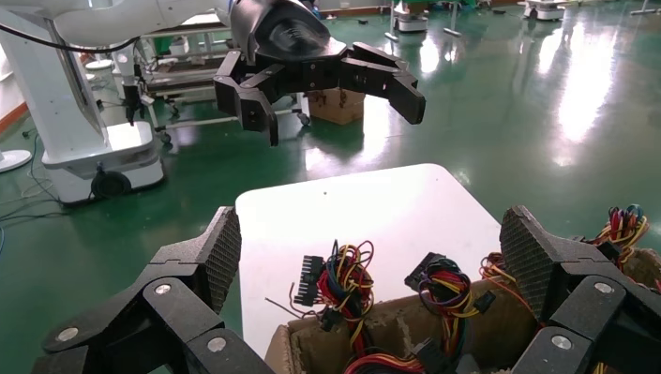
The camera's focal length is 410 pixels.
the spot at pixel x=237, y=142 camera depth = 2.9 m
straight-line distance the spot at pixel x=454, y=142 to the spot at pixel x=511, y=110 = 0.7 m
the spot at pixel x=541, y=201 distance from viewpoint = 2.2 m
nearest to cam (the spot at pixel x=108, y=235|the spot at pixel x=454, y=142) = the spot at pixel x=108, y=235
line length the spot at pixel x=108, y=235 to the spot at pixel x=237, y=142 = 1.1 m
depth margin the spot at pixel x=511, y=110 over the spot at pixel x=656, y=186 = 0.9 m
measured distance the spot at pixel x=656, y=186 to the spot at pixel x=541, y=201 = 0.7 m
